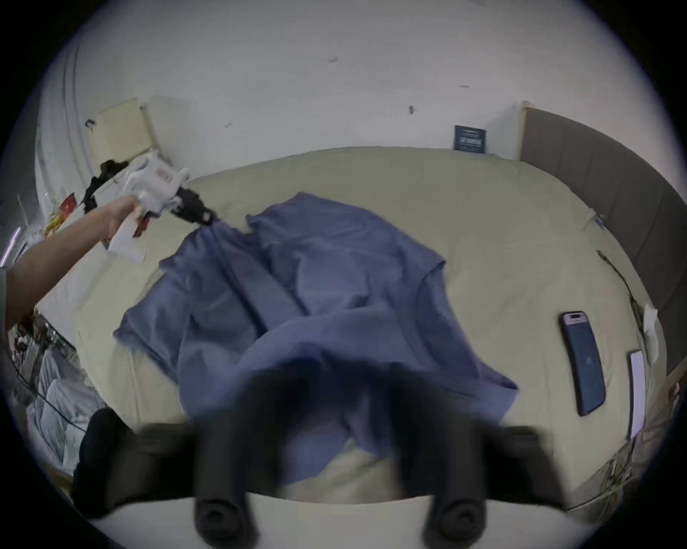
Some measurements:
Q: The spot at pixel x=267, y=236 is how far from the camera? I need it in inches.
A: 13.1
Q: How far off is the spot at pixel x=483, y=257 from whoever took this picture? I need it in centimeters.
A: 26.1
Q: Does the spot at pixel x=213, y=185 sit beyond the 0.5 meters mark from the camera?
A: Yes
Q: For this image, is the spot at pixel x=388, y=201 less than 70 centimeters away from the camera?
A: Yes
